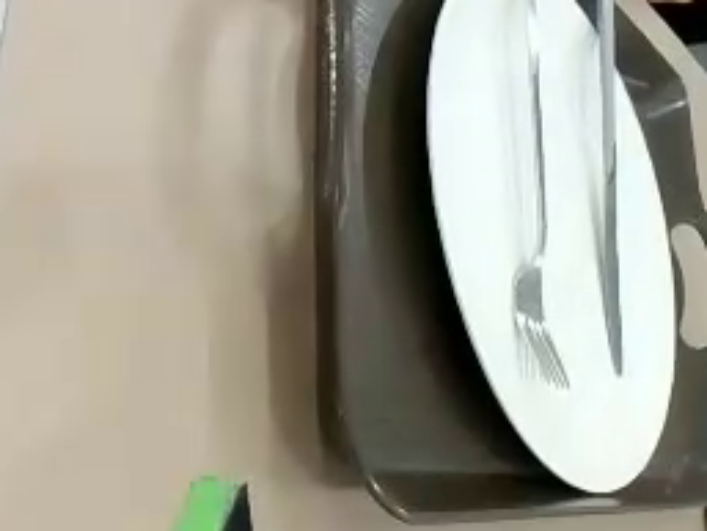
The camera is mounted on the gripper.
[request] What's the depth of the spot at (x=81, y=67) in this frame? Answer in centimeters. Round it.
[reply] Roughly 27 cm.
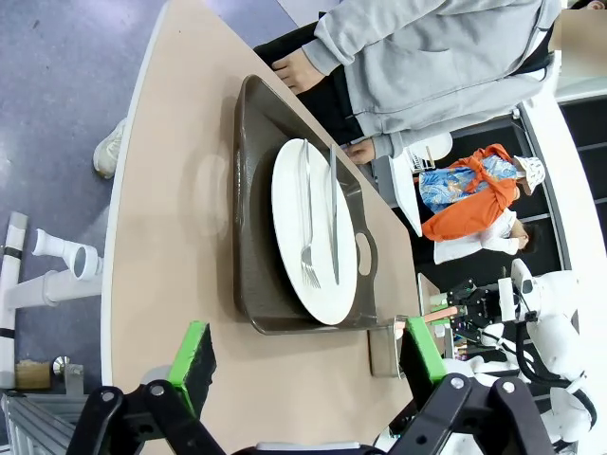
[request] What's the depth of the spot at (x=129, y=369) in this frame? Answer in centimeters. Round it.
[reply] Roughly 20 cm.
